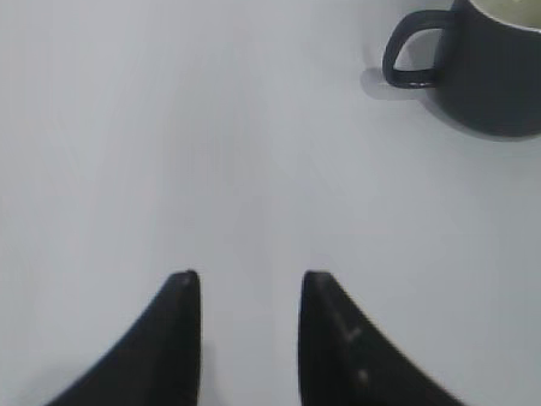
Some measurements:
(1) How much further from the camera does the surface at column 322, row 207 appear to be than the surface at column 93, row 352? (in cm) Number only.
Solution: 4.8
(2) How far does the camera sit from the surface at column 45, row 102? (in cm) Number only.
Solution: 41.1
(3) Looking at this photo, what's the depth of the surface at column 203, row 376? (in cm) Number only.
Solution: 28.9
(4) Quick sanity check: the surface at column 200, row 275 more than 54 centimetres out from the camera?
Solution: no
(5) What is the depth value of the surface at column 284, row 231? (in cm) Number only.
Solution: 33.7
